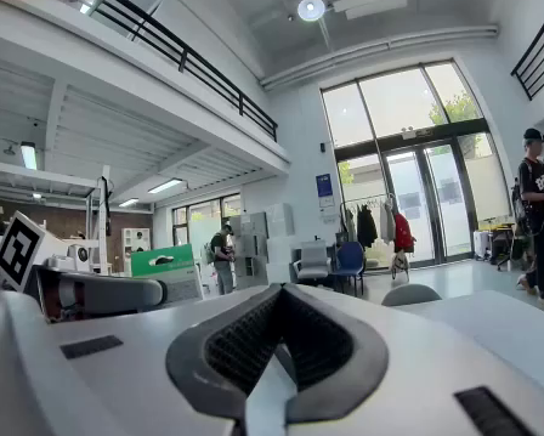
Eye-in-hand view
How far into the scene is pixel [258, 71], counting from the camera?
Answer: roughly 141.3 inches
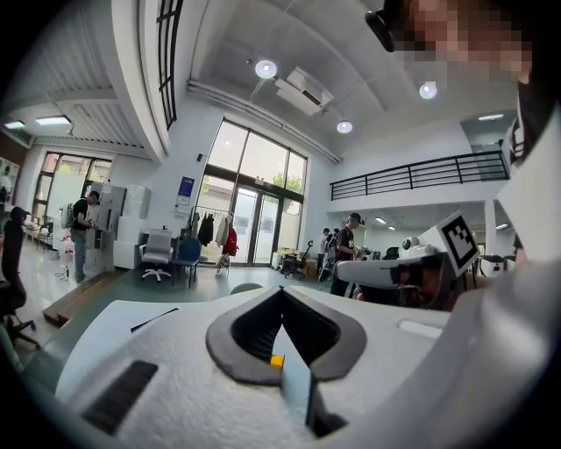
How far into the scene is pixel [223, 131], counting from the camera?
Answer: roughly 135.2 inches
